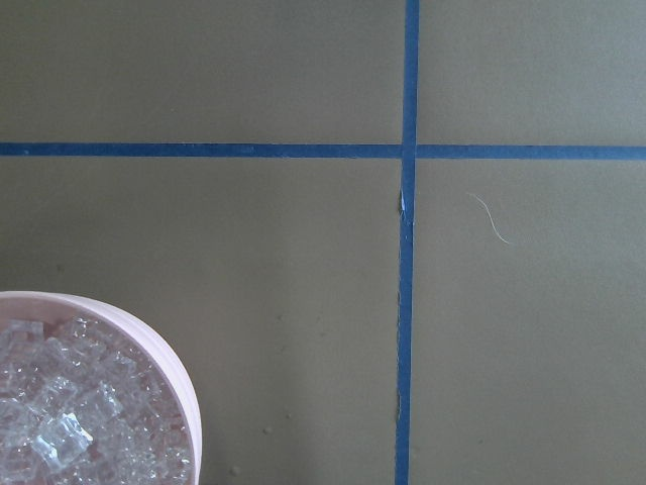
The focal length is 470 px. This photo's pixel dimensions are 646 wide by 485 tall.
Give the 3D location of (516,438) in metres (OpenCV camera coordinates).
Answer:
(0.149, 0.152, 0.361)

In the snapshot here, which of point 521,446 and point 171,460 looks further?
point 521,446

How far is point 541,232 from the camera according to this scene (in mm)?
353

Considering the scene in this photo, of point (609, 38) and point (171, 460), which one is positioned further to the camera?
point (609, 38)

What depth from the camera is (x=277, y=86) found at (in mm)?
350

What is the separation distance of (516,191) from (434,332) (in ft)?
0.41

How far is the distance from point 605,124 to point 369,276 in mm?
209

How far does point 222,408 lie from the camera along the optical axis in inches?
14.29

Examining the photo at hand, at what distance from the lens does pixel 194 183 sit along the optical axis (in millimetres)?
355

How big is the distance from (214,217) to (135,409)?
145 millimetres

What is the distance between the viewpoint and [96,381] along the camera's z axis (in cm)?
31.6

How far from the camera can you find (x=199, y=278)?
35.8 centimetres

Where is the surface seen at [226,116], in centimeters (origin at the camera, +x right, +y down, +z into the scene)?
(-7.4, -9.4, 35.2)

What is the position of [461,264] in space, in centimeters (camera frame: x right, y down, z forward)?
(10.5, 1.8, 35.5)

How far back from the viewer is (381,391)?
361 millimetres

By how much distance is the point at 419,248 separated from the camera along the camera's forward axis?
355 mm

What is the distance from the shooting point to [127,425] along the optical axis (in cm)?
31.6

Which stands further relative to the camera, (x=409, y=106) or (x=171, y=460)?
(x=409, y=106)

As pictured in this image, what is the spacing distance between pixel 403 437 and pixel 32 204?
337mm

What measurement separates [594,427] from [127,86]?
0.44m

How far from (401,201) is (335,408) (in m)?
0.17
